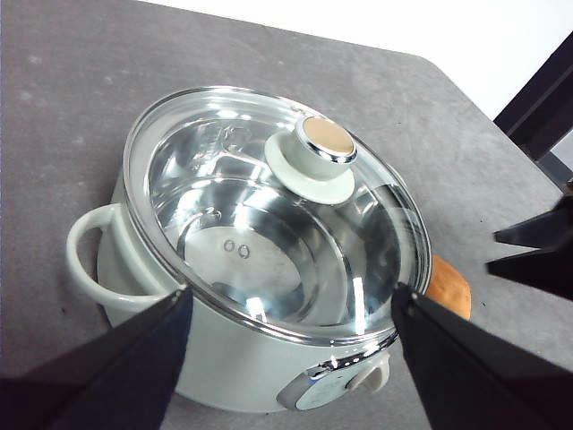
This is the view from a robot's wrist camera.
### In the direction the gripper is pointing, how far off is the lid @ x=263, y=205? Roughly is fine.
26 cm.

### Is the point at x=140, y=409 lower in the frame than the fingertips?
Yes.

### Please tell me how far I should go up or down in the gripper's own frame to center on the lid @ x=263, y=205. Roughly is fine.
Down 6 cm.

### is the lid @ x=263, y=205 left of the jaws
Yes.

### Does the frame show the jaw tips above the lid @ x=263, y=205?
No.

